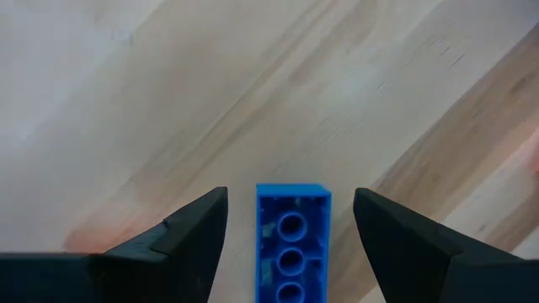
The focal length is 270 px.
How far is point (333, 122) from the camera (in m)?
0.132
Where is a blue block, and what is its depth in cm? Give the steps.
Position in the image: (292, 204)
Edges: (257, 243), (329, 244)
Size in the image = √((329 - 257)² + (244 - 243)²) = 72 px
Real size ≈ 3.1 cm
Depth = focal length · real size / size in the image = 270 · 3.1 / 72 = 11.6 cm
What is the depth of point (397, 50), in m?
0.132
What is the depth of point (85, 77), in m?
0.120
